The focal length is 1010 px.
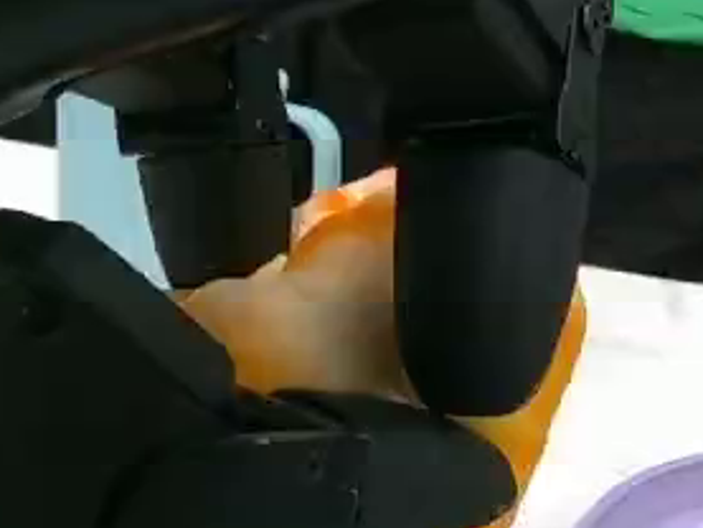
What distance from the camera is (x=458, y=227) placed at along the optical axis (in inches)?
4.68

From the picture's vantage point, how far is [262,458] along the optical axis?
0.097 metres

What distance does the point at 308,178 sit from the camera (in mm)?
354

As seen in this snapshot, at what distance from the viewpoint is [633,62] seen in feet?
2.227

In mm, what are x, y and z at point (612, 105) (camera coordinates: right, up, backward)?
(184, 112, -687)

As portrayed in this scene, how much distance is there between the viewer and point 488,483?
12.0cm

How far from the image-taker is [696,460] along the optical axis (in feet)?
0.967

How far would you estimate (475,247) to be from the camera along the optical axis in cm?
11.8

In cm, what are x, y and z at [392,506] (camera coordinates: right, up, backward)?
(0.5, -2.6, -10.9)

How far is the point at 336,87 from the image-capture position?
70.6 cm

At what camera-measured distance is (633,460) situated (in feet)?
1.142
